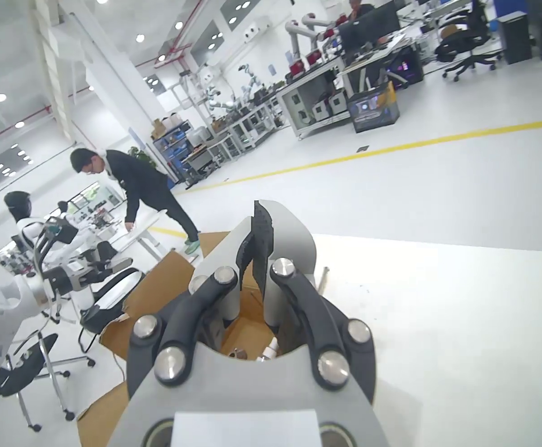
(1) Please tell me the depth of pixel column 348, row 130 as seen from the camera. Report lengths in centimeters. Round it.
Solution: 296 centimeters
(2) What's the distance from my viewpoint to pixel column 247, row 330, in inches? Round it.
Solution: 22 inches
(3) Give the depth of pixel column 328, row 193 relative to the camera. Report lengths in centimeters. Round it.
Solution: 204 centimeters
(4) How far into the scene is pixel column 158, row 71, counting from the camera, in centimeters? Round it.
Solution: 598 centimeters
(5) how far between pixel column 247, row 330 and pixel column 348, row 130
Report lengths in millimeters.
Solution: 3057 millimeters
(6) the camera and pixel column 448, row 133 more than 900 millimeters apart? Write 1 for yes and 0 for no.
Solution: 1
